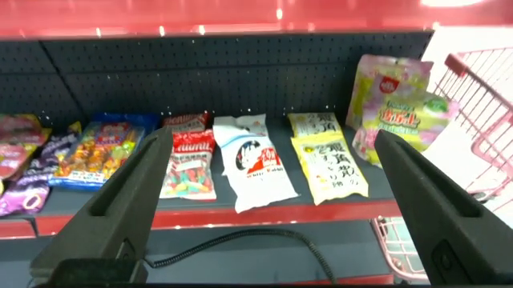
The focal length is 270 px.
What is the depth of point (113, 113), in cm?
67.0
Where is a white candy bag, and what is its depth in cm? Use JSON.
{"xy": [260, 184], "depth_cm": 51.5}
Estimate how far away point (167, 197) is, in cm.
51.6
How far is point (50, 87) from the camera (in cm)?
61.5
